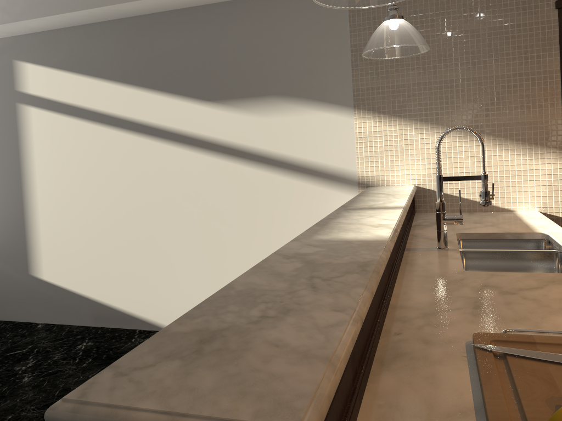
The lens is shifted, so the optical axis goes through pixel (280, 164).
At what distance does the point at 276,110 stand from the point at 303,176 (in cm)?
51

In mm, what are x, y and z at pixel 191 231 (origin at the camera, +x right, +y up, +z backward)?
(-684, -509, -3717)

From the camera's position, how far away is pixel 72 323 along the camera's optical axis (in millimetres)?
4102

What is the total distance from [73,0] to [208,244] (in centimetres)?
207

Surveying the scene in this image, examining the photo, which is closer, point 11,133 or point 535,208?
point 535,208

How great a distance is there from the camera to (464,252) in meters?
2.19

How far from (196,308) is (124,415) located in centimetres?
35

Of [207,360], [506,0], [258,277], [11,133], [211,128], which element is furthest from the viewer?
[11,133]

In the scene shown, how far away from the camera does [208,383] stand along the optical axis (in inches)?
23.7

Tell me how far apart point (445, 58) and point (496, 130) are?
56 cm

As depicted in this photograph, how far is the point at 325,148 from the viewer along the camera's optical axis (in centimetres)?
337

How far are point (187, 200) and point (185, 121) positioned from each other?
1.97ft

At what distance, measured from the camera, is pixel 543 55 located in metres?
2.93

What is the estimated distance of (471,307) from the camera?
4.42 ft

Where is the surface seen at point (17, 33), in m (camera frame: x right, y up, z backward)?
(-2.21, 1.11, -4.07)

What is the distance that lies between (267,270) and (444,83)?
7.75 ft

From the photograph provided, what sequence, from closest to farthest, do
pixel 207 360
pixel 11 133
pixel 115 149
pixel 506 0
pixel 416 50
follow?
pixel 207 360
pixel 416 50
pixel 506 0
pixel 115 149
pixel 11 133

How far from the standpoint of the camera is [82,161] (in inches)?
157

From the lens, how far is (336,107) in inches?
131

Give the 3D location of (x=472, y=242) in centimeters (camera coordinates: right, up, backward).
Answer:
(96, -39, -242)

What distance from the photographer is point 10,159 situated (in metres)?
4.22

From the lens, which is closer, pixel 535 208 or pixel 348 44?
pixel 535 208

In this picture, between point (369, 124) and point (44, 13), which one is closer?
point (369, 124)
